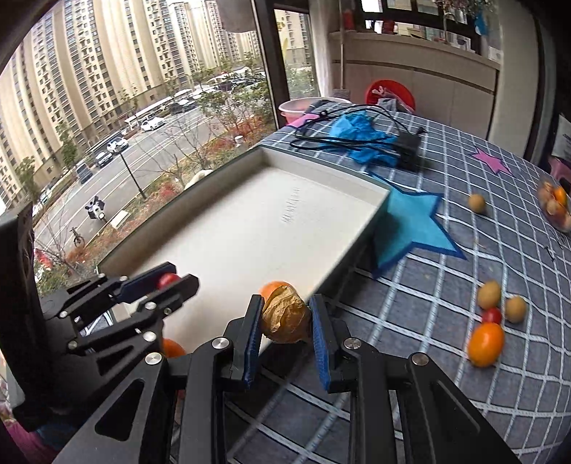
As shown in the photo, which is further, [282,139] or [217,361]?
[282,139]

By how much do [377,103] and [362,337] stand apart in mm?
1190

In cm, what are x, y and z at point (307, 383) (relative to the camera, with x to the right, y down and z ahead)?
(1.6, 10.8, 13.3)

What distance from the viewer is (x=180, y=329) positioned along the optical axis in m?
0.17

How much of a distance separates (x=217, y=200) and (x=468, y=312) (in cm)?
31.7

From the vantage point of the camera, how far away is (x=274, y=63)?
3.317 ft

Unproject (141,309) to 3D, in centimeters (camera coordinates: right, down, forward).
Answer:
(-9.2, 4.9, 11.5)

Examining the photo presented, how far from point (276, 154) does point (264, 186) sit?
57 millimetres

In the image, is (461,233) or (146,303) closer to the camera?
(146,303)

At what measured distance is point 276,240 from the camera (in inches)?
8.96

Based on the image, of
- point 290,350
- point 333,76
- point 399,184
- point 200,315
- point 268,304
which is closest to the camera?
point 268,304

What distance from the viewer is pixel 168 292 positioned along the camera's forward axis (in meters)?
0.14

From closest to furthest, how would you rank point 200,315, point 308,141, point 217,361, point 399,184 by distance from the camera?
1. point 217,361
2. point 200,315
3. point 399,184
4. point 308,141

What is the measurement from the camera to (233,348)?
7.6cm

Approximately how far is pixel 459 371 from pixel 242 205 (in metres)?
0.29

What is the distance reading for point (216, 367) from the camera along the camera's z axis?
2.49 inches

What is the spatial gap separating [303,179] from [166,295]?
0.23 metres

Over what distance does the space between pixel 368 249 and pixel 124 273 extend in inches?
11.17

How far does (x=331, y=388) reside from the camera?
6.3cm

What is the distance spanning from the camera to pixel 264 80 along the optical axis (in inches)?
43.50

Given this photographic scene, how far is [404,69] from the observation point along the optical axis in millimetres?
994

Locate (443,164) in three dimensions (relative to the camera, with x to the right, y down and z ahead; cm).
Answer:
(26.7, -11.8, 29.8)
